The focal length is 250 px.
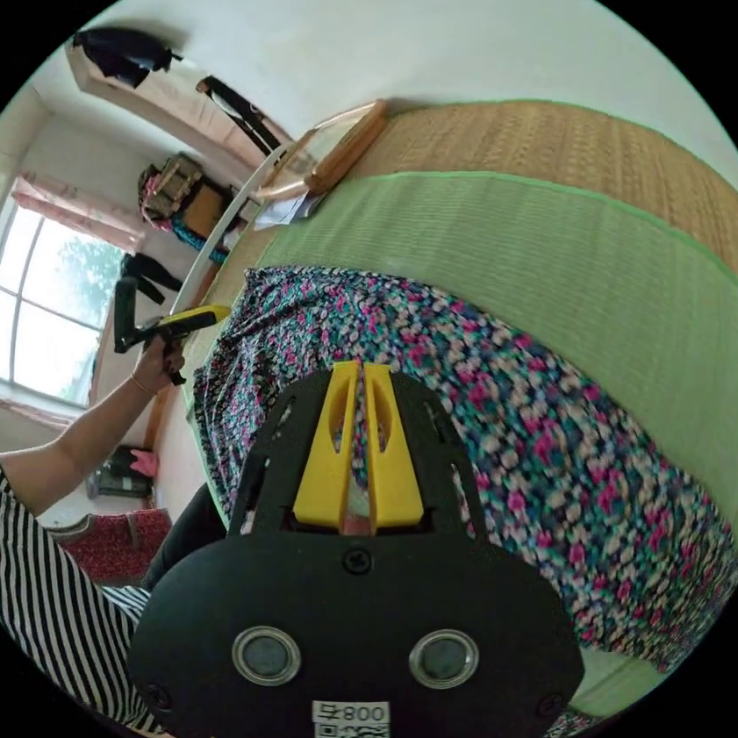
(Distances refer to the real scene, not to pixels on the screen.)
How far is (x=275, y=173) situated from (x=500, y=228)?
518 millimetres

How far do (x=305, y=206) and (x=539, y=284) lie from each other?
1.178 feet

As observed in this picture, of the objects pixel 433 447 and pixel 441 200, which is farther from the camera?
pixel 441 200

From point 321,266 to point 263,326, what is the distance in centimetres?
11.7

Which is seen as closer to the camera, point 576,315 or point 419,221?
point 576,315

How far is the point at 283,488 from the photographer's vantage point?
2.45 inches

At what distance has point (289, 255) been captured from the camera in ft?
1.146

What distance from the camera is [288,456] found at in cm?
7.1

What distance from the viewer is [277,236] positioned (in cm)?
39.7

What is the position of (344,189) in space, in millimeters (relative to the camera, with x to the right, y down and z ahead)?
(-35, -276, 321)

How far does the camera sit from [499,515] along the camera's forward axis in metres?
0.126

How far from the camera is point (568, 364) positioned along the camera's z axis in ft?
0.423

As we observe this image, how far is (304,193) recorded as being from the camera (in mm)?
344

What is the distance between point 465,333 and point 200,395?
16.18 inches

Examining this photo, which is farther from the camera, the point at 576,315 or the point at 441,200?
the point at 441,200

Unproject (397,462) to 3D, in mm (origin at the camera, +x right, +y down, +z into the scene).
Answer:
(9, 29, 72)

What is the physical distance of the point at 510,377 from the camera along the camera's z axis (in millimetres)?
148

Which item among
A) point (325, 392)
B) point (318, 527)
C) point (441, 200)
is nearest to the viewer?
point (318, 527)

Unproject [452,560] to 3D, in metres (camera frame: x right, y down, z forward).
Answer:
(0.019, 0.043, 0.044)

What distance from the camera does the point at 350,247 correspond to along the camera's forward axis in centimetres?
27.3

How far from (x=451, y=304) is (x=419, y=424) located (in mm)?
130

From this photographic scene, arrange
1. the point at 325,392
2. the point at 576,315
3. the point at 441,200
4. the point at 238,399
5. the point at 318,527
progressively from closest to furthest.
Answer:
the point at 318,527, the point at 325,392, the point at 576,315, the point at 441,200, the point at 238,399

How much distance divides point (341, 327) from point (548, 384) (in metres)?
0.185
